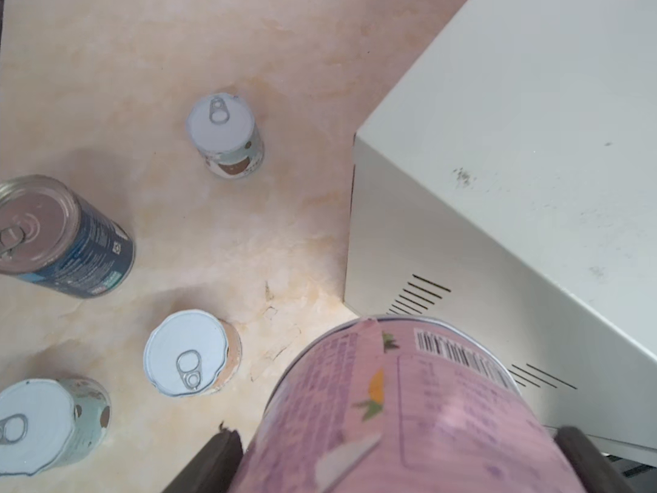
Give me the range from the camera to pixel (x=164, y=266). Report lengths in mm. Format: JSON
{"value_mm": 499}
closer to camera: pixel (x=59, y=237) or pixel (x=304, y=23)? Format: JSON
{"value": "pixel (x=59, y=237)"}
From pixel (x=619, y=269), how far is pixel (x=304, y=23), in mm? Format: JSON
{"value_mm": 575}
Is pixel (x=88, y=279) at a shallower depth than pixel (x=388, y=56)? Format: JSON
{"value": true}
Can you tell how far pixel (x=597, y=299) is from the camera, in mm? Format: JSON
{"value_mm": 126}
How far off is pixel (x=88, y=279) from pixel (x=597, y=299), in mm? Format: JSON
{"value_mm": 453}
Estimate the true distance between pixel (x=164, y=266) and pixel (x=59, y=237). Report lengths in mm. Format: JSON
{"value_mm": 116}
